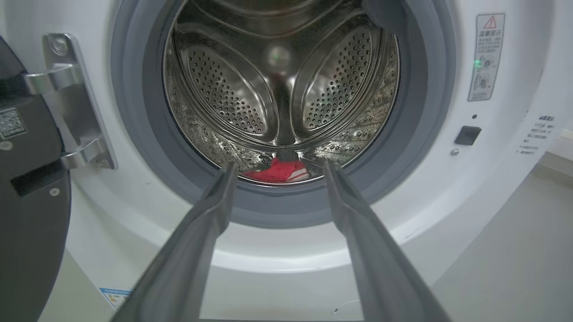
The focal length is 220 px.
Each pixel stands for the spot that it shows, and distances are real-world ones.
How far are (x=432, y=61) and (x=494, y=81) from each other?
75 mm

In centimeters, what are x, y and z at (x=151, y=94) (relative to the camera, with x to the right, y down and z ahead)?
(-14.3, -6.7, 23.6)

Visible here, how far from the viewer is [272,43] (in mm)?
523

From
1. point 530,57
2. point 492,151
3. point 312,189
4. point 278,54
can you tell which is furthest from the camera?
point 278,54

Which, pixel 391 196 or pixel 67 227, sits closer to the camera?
pixel 67 227

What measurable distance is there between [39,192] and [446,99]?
15.52 inches

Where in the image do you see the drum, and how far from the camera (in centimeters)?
(277, 90), 58.6 centimeters

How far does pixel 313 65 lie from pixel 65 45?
0.48 meters

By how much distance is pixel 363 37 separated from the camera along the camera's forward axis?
0.53 metres

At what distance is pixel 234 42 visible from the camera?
20.41 inches

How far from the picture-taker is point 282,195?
0.36 metres

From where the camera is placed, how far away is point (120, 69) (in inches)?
7.86

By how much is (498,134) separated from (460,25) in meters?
0.13

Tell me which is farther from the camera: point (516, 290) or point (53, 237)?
point (516, 290)

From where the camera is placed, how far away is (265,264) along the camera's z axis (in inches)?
13.87

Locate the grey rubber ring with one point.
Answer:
[277, 201]

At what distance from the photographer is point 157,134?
0.25 m

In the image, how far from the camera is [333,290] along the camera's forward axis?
1.282 ft

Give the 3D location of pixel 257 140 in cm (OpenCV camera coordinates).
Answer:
(-8.4, -4.7, 67.2)
